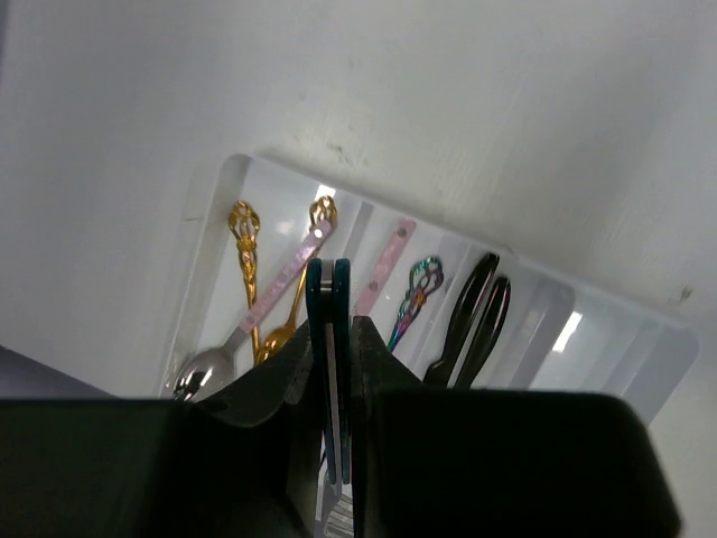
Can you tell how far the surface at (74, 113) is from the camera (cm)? 35.3cm or so.
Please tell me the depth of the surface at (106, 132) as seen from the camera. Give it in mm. Roughly 352mm from the viewpoint.
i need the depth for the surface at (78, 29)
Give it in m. Its depth is about 0.335m.
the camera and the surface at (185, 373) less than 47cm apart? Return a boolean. True
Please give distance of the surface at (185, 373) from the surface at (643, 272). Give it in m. Just about 0.369m.
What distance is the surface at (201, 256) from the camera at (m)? About 0.359m.
